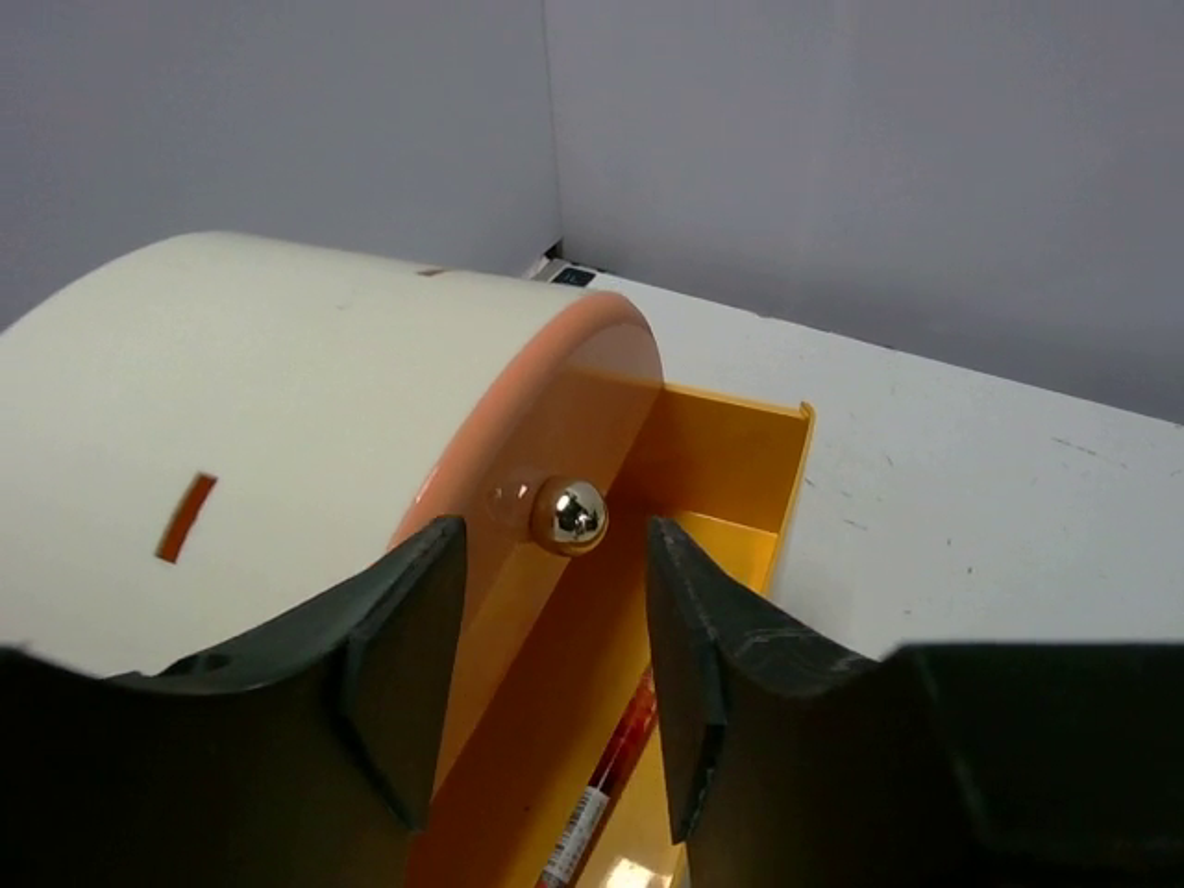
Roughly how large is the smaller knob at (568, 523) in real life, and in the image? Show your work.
Physical span ~ 2.1 cm
Edge pixels: (561, 554), (579, 480)
Span in pixels = sqrt((579 - 561)**2 + (554 - 480)**2) = 76 px
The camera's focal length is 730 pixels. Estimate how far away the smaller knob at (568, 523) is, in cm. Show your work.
Distance = focal length * physical span / span in pixels = 730 * 2.1 / 76 = 20.2 cm
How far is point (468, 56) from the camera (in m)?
0.540
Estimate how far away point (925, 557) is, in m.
0.435
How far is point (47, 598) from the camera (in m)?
0.182
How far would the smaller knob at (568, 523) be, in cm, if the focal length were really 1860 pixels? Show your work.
Distance = focal length * physical span / span in pixels = 1860 * 2.1 / 76 = 51.4 cm
